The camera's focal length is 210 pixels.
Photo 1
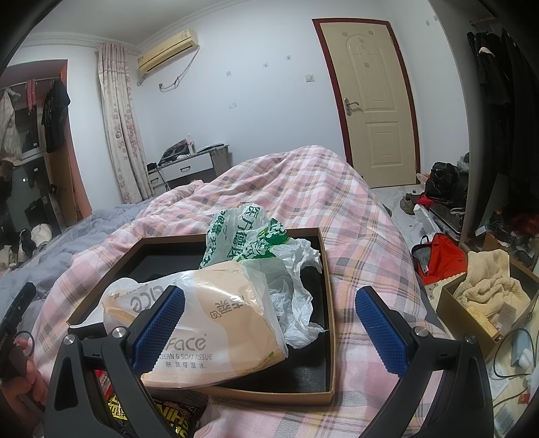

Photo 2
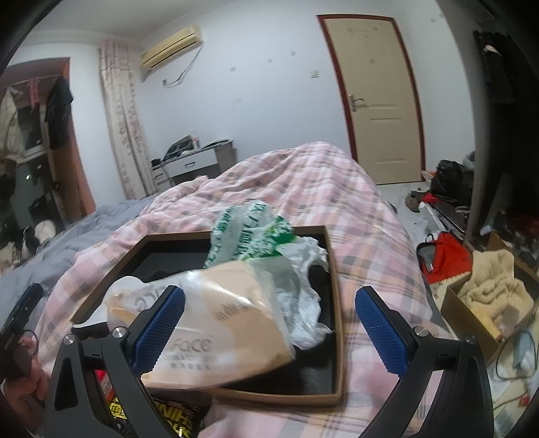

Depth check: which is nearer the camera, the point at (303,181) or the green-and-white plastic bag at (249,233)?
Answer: The green-and-white plastic bag at (249,233)
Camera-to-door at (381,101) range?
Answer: 163.5 cm
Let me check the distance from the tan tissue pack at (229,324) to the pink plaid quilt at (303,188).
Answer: 43.7 cm
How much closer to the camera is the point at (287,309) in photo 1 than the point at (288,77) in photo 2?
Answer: 152.8 cm
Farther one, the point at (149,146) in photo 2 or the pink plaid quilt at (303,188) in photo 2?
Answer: The point at (149,146) in photo 2
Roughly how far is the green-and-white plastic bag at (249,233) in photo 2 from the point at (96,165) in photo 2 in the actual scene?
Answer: 202.1 cm
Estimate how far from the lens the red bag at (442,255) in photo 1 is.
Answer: 79.0 cm
